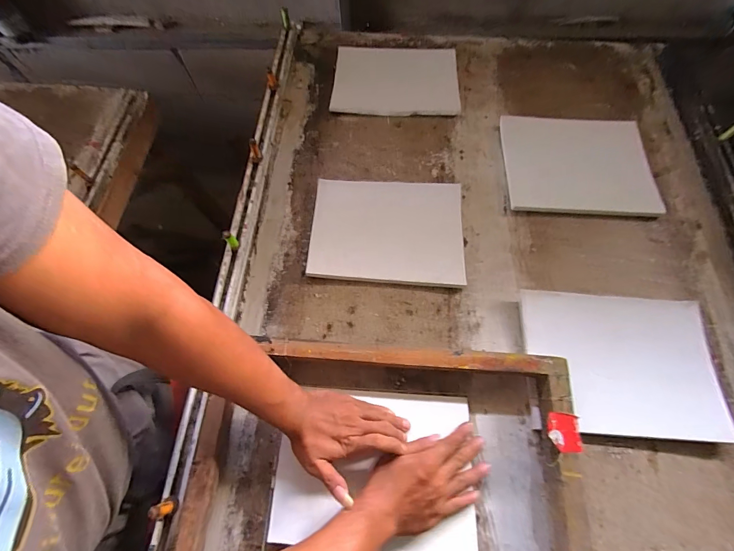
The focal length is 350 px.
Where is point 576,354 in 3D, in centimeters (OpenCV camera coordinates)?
(31.9, 12.1, 52.8)

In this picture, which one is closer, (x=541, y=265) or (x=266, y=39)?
(x=541, y=265)

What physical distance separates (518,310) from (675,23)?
1.062 m

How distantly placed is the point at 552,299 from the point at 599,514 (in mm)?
297

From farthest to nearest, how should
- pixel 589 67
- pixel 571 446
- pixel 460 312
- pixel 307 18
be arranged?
pixel 307 18
pixel 589 67
pixel 460 312
pixel 571 446

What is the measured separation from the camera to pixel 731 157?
25.19 inches

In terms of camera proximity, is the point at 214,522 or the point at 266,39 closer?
the point at 214,522

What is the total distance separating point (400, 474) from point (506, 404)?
0.189 meters

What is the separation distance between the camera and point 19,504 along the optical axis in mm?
244

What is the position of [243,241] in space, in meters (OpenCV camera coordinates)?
(-0.213, -0.059, 0.597)

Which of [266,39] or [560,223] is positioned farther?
[266,39]

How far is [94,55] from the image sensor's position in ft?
3.691

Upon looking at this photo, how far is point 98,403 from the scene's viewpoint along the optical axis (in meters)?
0.327

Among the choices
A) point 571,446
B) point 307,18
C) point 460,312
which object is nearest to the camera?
point 571,446

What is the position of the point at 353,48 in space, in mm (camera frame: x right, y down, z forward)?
(-31, -508, 778)

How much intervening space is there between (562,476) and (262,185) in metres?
0.647

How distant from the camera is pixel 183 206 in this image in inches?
58.96

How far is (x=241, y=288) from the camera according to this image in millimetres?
590

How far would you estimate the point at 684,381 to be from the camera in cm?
49.8

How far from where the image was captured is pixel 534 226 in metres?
0.623

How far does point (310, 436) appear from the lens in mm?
454

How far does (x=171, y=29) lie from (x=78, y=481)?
4.136ft
